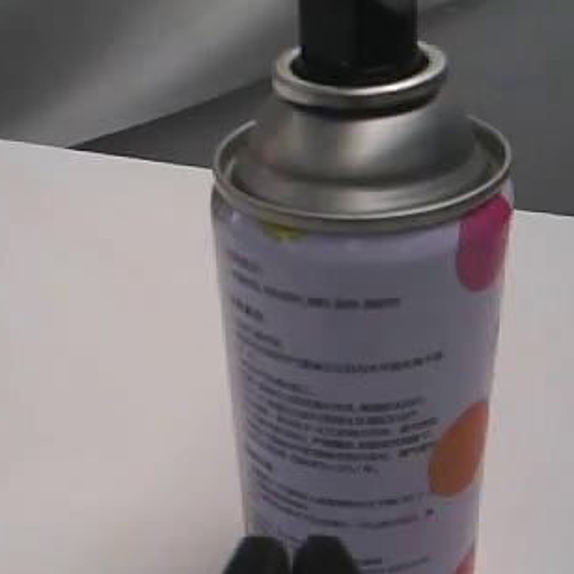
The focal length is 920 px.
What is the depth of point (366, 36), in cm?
16.0
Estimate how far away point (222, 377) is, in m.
0.350
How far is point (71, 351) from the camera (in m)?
0.370
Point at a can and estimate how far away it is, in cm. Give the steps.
Pixel: (364, 356)
Edge pixels: (223, 302), (497, 331)
Size in pixels = sqrt((497 - 223)**2 + (331 - 302)**2) = 276 px
Real size ~ 5.6 cm
Distance from the camera = focal length * real size / size in pixels = 920 * 5.6 / 276 = 18.7 cm
